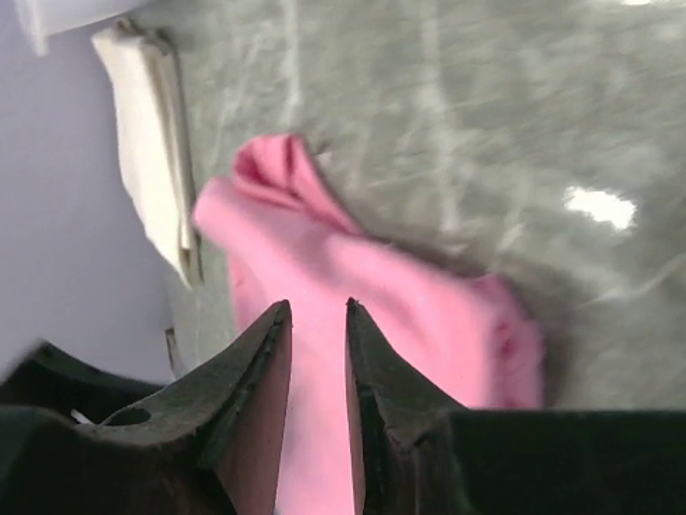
How far does the camera sit from pixel column 627, row 237? Answer: 13.6 centimetres
Pixel column 438, row 189 — depth? Answer: 19.6 centimetres
how far apart pixel column 240, row 481 and pixel column 627, row 237 Answer: 10.5 centimetres
Along the viewing direction, how far away is pixel column 81, row 47? Answer: 67.3 centimetres
Find the depth of pixel column 240, row 481. Answer: 9.0 centimetres
